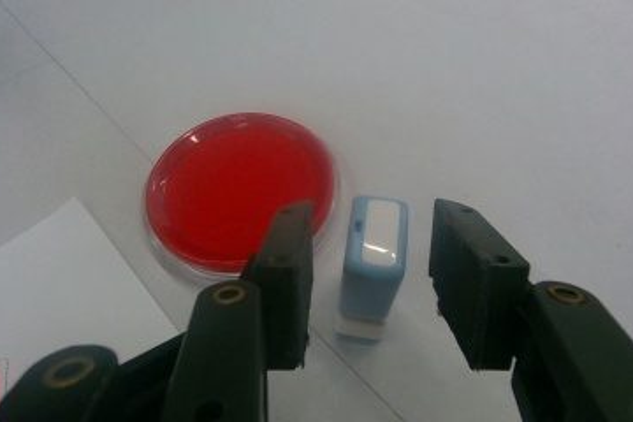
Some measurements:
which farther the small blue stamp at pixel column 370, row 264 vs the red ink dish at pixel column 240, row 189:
red ink dish
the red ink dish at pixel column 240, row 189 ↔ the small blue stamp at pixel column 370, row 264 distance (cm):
8.4
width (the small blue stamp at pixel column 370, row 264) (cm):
1.4
